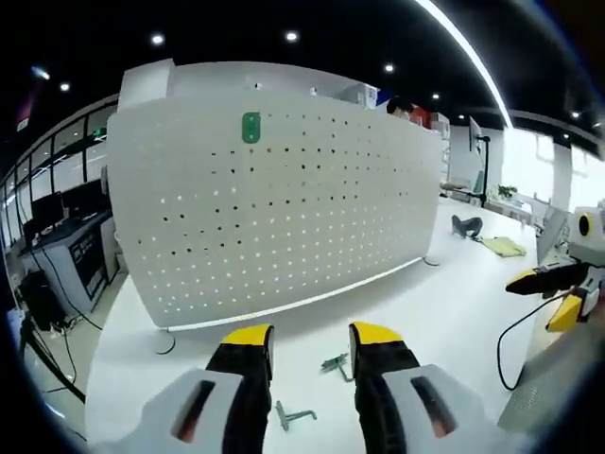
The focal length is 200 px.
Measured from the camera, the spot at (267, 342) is 91 mm away.
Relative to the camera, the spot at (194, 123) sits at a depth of 200 mm.
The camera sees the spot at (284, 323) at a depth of 328 mm.
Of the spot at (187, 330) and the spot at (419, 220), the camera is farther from the spot at (419, 220).
